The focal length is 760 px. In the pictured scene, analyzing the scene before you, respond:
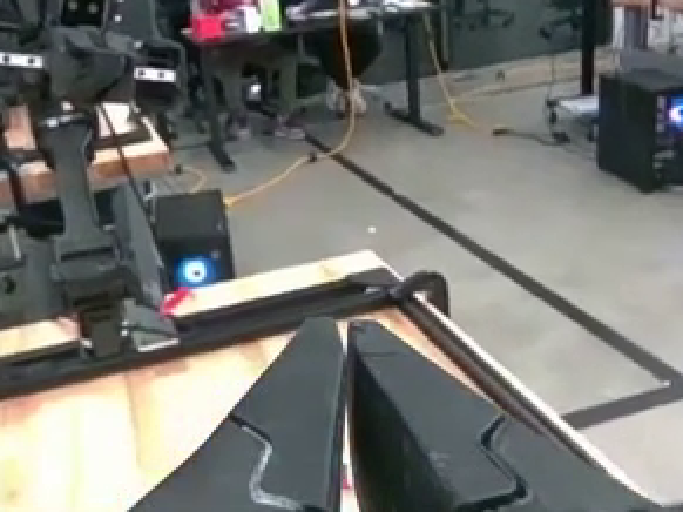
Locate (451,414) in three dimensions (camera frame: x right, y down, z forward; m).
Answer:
(0.011, 0.016, 0.078)

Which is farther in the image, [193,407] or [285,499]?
[193,407]

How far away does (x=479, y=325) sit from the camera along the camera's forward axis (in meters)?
2.673

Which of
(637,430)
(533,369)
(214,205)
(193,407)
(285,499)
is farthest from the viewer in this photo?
(214,205)

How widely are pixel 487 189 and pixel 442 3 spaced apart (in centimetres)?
175.9

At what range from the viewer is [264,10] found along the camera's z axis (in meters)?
4.348

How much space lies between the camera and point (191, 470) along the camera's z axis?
6.4cm

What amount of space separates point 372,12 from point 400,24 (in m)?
0.501

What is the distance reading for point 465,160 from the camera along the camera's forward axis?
14.208 ft

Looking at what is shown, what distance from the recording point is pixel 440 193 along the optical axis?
388.2 centimetres

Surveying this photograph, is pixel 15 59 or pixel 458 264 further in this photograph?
pixel 458 264

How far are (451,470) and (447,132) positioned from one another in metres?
4.926

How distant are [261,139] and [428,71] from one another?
50.26 inches

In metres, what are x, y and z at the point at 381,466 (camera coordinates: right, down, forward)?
(0.004, 0.024, 0.088)

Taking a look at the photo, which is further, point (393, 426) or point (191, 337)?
point (191, 337)

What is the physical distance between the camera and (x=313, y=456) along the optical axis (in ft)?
0.222

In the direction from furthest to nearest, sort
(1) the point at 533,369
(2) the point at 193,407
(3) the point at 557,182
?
(3) the point at 557,182
(1) the point at 533,369
(2) the point at 193,407

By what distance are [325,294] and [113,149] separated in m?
1.058

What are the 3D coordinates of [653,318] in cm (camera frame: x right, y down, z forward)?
(102.2, 20.2, 261.1)

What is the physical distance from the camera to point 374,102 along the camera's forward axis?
5.490 m

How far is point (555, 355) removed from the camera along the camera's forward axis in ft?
8.028

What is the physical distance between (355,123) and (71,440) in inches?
182.69

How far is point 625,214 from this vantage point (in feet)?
11.274
